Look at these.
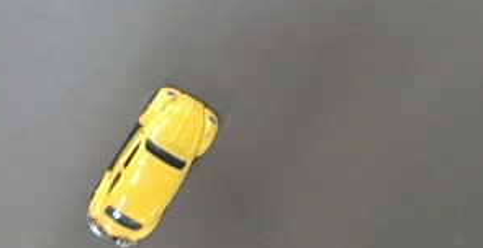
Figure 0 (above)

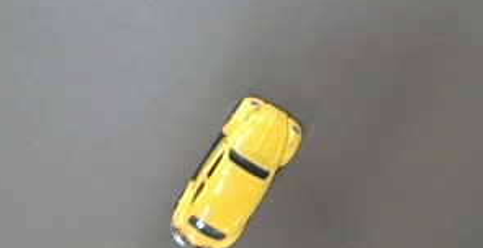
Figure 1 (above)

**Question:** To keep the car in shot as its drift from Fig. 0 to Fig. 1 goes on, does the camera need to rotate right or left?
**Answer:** right

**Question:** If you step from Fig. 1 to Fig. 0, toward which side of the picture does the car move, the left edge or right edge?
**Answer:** left edge

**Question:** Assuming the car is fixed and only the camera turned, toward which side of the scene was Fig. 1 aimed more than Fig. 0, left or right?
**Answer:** left

